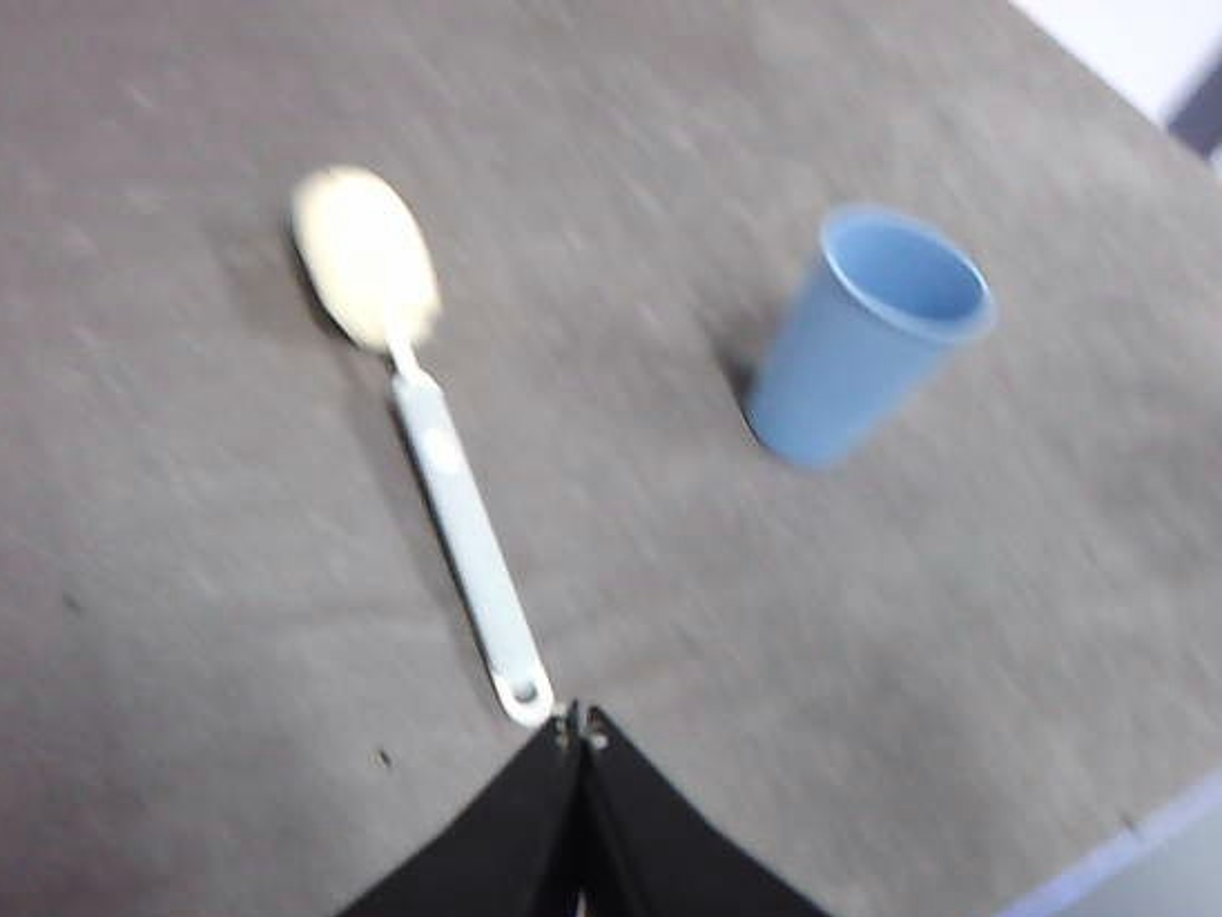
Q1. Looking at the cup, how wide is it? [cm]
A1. About 7.0 cm.

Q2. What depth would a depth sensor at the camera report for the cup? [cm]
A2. About 44.8 cm.

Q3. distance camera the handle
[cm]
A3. About 38.9 cm.

